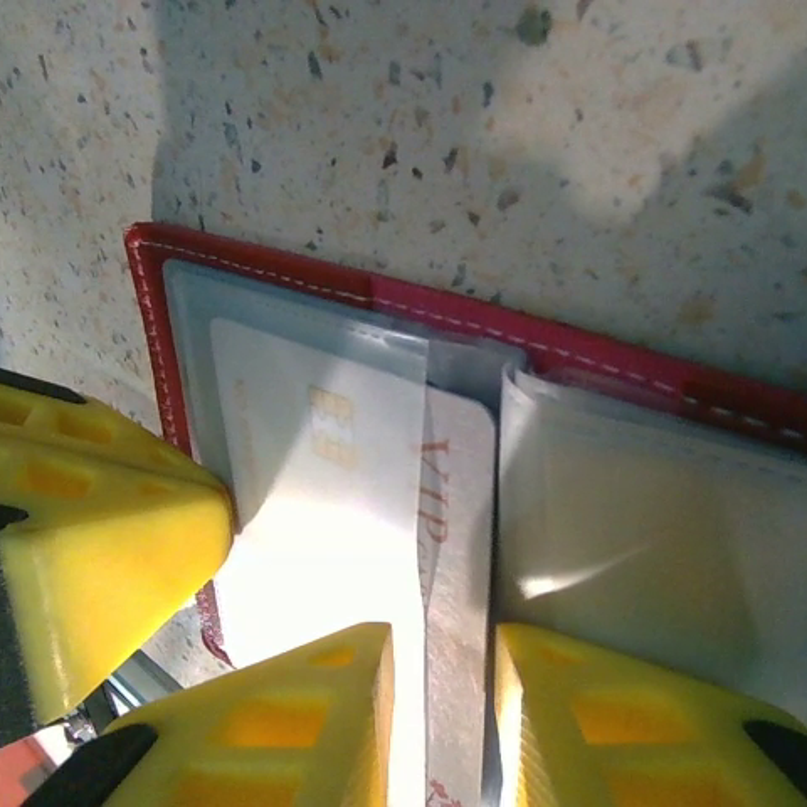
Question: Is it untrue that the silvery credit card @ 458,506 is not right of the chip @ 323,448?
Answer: yes

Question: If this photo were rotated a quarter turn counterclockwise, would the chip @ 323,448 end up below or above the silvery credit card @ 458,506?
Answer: below

